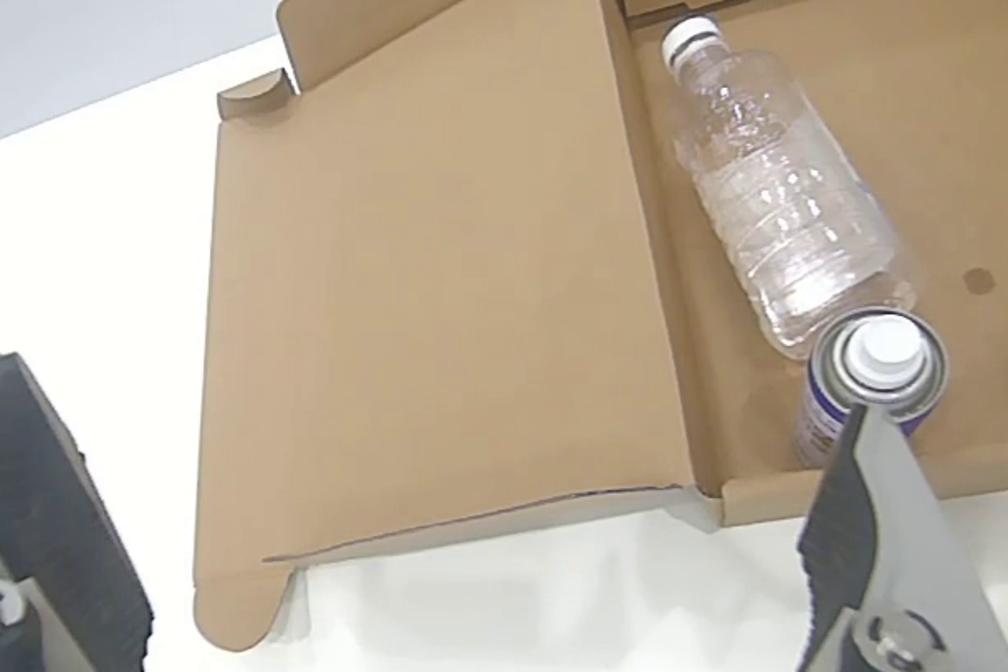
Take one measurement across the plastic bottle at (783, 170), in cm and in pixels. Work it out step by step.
Physical size ≈ 6.3 cm
Endpoints: (705, 209), (840, 142)
Size in pixels = √((840 - 705)² + (209 - 142)²) = 151 px
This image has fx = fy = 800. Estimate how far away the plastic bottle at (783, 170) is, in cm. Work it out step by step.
Depth = focal length × physical size / size in pixels = 800 × 6.3 / 151 = 33.4 cm
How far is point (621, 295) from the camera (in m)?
0.34
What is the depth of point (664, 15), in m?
0.46
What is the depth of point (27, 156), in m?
0.60
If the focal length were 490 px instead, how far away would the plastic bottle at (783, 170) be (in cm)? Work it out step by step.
Depth = focal length × physical size / size in pixels = 490 × 6.3 / 151 = 20.4 cm
